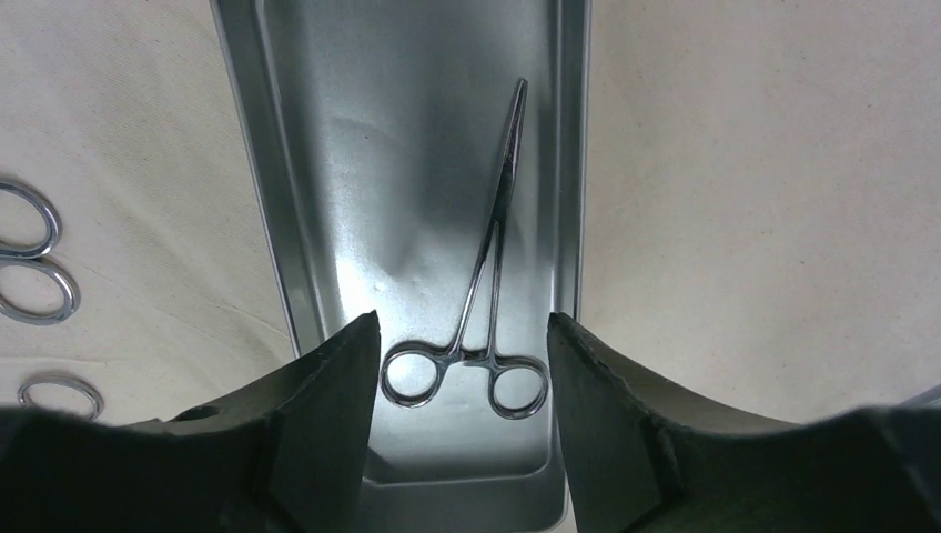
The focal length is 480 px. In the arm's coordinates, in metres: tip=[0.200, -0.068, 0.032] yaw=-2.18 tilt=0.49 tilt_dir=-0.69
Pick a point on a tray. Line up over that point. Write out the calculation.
Tray: at (374, 82)
Spot straight below the gripper: (460, 288)
Gap right in the picture ~ -0.026 m
Gap up in the picture ~ 0.070 m
Picture right, in the arm's axes = (cos(yaw), sin(yaw)) = (cos(-2.18), sin(-2.18)) = (-0.572, -0.820)
Picture up, in the arm's axes = (-sin(yaw), cos(yaw)) = (0.820, -0.572)
Move = gap right * picture right + gap up * picture up = -0.026 * (-0.572, -0.820) + 0.070 * (0.820, -0.572) = (0.072, -0.019) m
Goal = tip + move = (0.200, -0.068) + (0.072, -0.019) = (0.272, -0.087) m
Length of the move = sqrt(0.072**2 + (-0.019)**2) = 0.074 m
Lined up before the move (within 0.02 m)? 0.074 >= 0.02, so no
